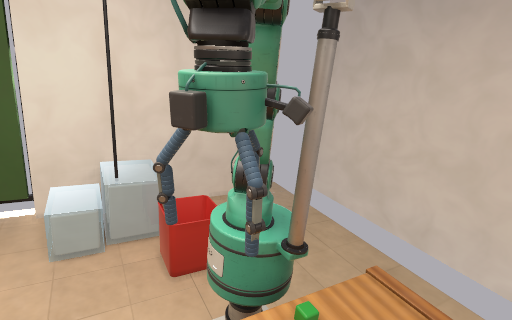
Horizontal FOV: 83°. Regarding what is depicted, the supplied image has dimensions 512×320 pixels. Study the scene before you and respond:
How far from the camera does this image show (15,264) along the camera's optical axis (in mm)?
2165

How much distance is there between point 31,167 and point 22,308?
4.391ft

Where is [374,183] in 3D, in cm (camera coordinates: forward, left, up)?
(339.2, -138.6, -27.5)

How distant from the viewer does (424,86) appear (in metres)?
2.833

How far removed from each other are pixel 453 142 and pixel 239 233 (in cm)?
251.5

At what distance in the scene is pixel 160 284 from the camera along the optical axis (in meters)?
2.121

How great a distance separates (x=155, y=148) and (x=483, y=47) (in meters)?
3.172

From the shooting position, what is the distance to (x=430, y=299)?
7.429 feet

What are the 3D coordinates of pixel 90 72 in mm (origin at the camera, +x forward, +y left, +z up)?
(2653, 1514, 800)

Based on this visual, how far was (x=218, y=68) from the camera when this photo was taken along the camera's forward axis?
0.969ft

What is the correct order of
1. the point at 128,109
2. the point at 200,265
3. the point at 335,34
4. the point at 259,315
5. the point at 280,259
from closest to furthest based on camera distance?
the point at 335,34
the point at 259,315
the point at 280,259
the point at 200,265
the point at 128,109

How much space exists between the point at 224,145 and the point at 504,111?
2.680m

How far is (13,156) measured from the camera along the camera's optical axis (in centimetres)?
258.7

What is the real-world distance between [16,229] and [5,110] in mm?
1047

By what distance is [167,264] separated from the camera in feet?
7.375

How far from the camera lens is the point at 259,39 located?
2.531 ft

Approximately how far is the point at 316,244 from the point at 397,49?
7.203ft

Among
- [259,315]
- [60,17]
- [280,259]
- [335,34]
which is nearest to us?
[335,34]

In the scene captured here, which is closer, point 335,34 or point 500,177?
point 335,34

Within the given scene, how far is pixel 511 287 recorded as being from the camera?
2.328 metres

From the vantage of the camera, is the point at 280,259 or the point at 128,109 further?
the point at 128,109

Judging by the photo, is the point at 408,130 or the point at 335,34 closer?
the point at 335,34

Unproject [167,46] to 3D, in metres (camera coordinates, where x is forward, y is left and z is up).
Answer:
(2.909, 0.888, 1.138)
